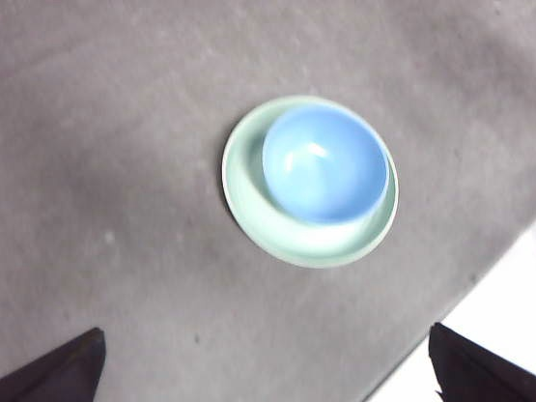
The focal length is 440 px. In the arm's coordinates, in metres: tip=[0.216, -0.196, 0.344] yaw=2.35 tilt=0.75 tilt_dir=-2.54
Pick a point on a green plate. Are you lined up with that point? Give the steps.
Green plate: at (310, 245)
Where the gripper would land if lowered straight down: (218, 385)
Gap right in the image ≈ 0.095 m
Gap up in the image ≈ 0.143 m
Image right, in the arm's axes = (cos(yaw), sin(yaw)) = (cos(2.35), sin(2.35)) = (-0.703, 0.711)
Image up, in the arm's axes = (-sin(yaw), cos(yaw)) = (-0.711, -0.703)
Move = gap right · image right + gap up · image up = 0.095 · (-0.703, 0.711) + 0.143 · (-0.711, -0.703) = (-0.168, -0.033) m
New position = tip + move = (0.216, -0.196) + (-0.168, -0.033) = (0.048, -0.229) m
Distance to move = √((-0.168)² + (-0.033)²) = 0.171 m
Lined up (within 0.02 m)? 0.171 ≥ 0.02, so no
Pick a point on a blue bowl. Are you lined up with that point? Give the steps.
Blue bowl: at (324, 161)
Where the gripper would land if lowered straight down: (218, 385)
Gap right in the image ≈ 0.116 m
Gap up in the image ≈ 0.247 m
Image right, in the arm's axes = (cos(yaw), sin(yaw)) = (cos(2.35), sin(2.35)) = (-0.703, 0.711)
Image up, in the arm's axes = (-sin(yaw), cos(yaw)) = (-0.711, -0.703)
Move = gap right · image right + gap up · image up = 0.116 · (-0.703, 0.711) + 0.247 · (-0.711, -0.703) = (-0.257, -0.091) m
New position = tip + move = (0.216, -0.196) + (-0.257, -0.091) = (-0.041, -0.287) m
Distance to move = √((-0.257)² + (-0.091)²) = 0.273 m
Lined up (within 0.02 m)? 0.273 ≥ 0.02, so no
